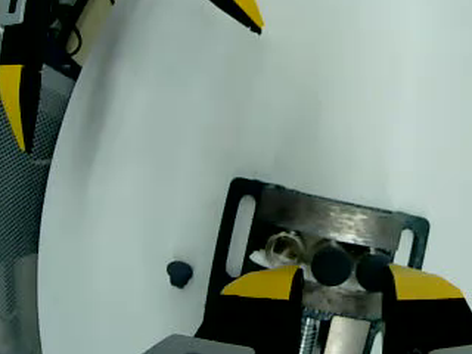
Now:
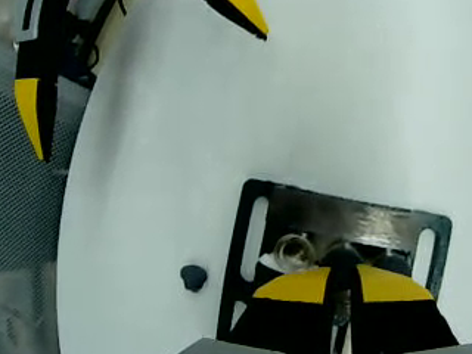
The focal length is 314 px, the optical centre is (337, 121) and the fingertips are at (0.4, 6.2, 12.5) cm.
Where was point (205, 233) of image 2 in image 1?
[190, 230]
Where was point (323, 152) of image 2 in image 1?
[310, 152]
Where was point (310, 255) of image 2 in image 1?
[300, 253]
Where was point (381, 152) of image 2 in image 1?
[365, 154]
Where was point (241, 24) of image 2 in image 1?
[236, 16]
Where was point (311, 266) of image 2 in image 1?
[296, 263]
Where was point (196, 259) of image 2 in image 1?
[181, 256]
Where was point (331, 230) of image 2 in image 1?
[318, 229]
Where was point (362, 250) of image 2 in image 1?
[348, 248]
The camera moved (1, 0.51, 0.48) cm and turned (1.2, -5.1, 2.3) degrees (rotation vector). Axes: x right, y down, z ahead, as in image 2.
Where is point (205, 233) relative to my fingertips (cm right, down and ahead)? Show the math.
Same point in image 1: (190, 230)
Lens distortion: too large to triangulate
Depth by eye ≈ 19.2 cm
Right of the camera ≈ -9.0 cm
Down from the camera ≈ 7.7 cm
From the fingertips = (right, down, depth) − fingertips = (-9.0, 7.7, 19.2) − (0.4, 6.2, 12.5) = (-9.4, 1.5, 6.7) cm
Between the fingers? no
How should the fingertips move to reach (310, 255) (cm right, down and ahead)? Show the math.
Same point in image 1: (300, 253)
Lens distortion: small
Corrected for the turn = (300, 253) rotated by (-1.2, 5.1, -2.3) degrees = (333, 261)
Shift in x = 333 − 310 = 23 px
Pixels from centre = 333 − 337 = -4 px
Depth = (focal length × move right − pixels from centre × move ahead) ÷ shift = (314 × 1 − (-4) × 0.48) ÷ 23 = (314 − (-1.92)) ÷ 23 = 315.92 ÷ 23 = 13.7 cm
Right of the camera ≈ -1.2 cm
Down from the camera ≈ 6.3 cm
From the fingertips = (right, down, depth) − fingertips = (-1.2, 6.3, 13.7) − (0.4, 6.2, 12.5) = (-1.6, 0.1, 1.2) cm
Between the fingers? maybe
